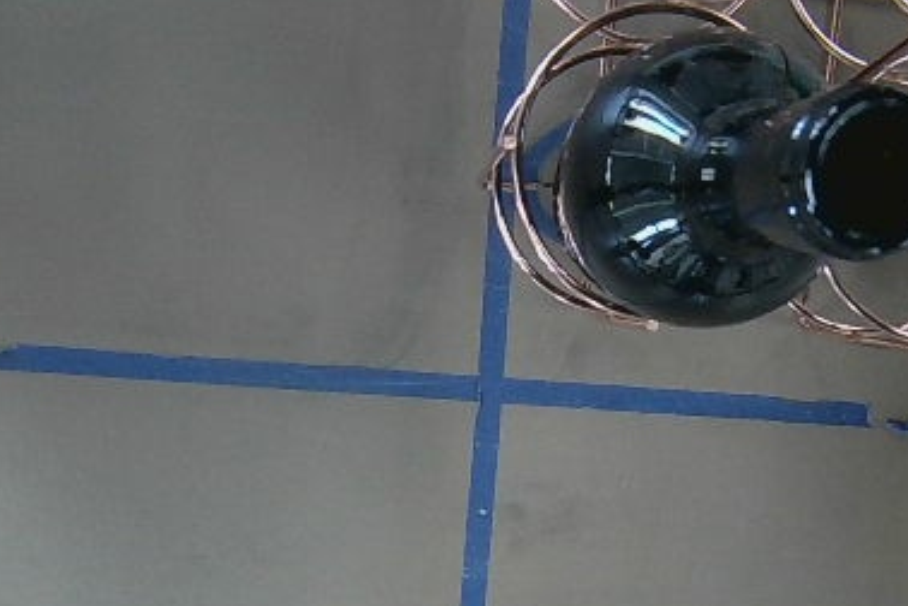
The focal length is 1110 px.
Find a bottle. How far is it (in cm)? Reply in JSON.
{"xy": [717, 174], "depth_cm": 23.3}
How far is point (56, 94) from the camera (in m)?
0.395
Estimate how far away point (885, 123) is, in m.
0.176
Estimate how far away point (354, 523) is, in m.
0.431
